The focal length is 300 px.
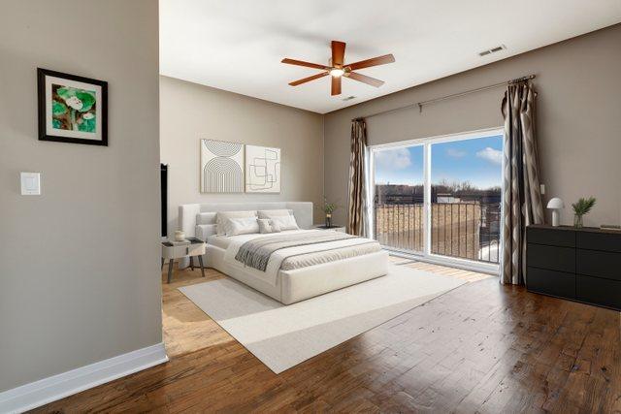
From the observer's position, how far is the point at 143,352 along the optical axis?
206 cm

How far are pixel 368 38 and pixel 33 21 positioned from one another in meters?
2.99

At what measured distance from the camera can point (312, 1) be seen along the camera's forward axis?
2.84 meters

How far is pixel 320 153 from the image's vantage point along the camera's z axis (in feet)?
22.9

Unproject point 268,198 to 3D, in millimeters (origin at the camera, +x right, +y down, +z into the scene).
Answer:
(-845, -175, 6078)

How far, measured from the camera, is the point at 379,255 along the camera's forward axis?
414 cm

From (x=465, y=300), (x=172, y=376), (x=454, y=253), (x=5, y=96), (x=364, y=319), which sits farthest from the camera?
(x=454, y=253)

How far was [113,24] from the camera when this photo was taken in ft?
6.24

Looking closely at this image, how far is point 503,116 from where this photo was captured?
4148 millimetres

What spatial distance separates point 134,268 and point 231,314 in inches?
47.1

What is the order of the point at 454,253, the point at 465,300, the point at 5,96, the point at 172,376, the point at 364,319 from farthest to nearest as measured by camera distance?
the point at 454,253
the point at 465,300
the point at 364,319
the point at 172,376
the point at 5,96

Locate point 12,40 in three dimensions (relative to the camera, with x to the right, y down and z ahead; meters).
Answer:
(-1.59, -0.89, 1.62)

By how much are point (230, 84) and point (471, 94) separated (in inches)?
149

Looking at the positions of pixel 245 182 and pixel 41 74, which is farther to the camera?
pixel 245 182

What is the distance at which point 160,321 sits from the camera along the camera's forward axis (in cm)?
215

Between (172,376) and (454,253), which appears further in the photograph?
(454,253)

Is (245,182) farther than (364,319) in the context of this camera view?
Yes

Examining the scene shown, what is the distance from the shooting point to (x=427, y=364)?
2.11 m

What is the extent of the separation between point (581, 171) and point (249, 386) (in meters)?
4.25

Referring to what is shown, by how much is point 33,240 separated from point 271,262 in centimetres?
203

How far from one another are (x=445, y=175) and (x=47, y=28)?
16.7 feet

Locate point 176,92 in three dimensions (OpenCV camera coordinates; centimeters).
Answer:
(-215, -183, 485)

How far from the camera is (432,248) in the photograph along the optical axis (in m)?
5.31
